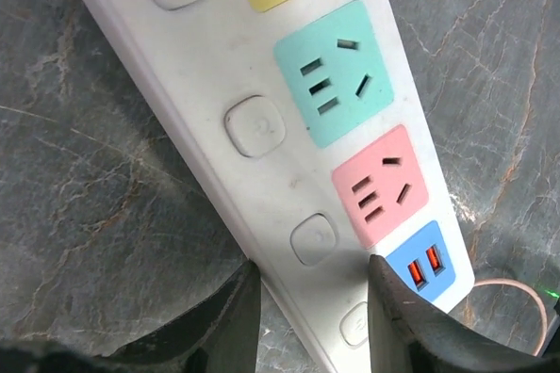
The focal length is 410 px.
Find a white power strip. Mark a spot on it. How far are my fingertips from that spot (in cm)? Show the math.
Where the fingertips would meet: pixel (311, 265), depth: about 14.9 cm
White power strip: pixel (267, 66), depth: about 11.4 cm
Forward = object depth - fingertip depth = 11.4 - 14.9 = -3.5 cm
Right of the fingertips: about -1.2 cm
Down from the fingertips: about -6.0 cm
Total distance = sqrt(forward^2 + right^2 + down^2) = sqrt((-3.5)^2 + (-1.2)^2 + (-6.0)^2) = 7.0 cm
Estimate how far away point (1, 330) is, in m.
0.122
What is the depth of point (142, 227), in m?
0.136
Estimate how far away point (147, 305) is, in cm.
14.2
